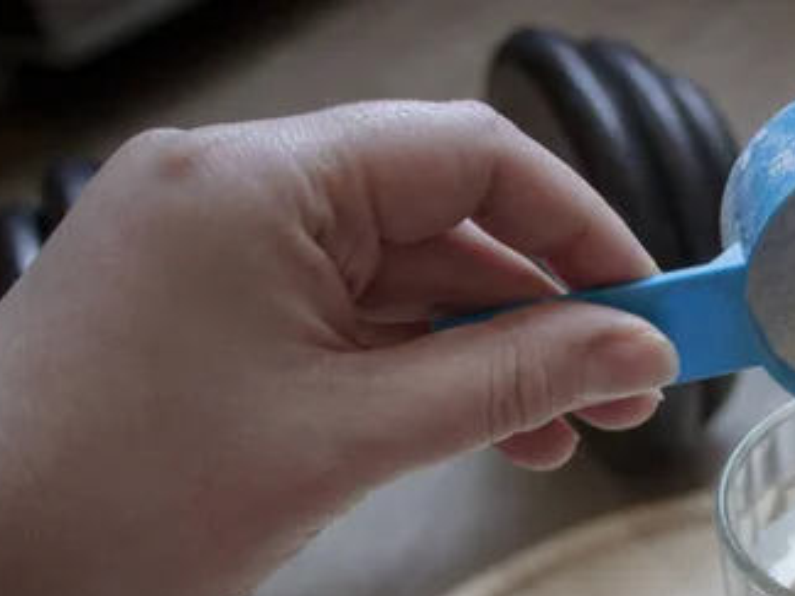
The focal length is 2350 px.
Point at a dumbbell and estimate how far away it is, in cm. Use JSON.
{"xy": [634, 175], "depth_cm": 79.3}
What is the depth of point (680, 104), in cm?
82.7
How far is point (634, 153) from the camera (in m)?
0.801
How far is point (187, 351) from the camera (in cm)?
56.1
